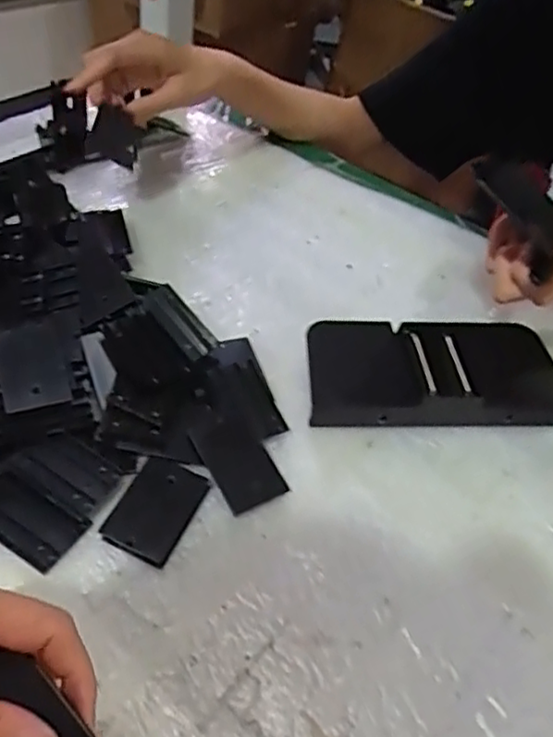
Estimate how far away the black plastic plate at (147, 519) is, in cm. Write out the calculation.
Edges: (180, 465), (128, 553)
Actual size ≈ 5.4 cm
Size in pixels = sqrt((180 - 128)^2 + (553 - 465)^2) = 102 px
Focal length ≈ 670 px
Depth = focal length * actual size / size in pixels = 670 * 5.4 / 102 = 35.5 cm
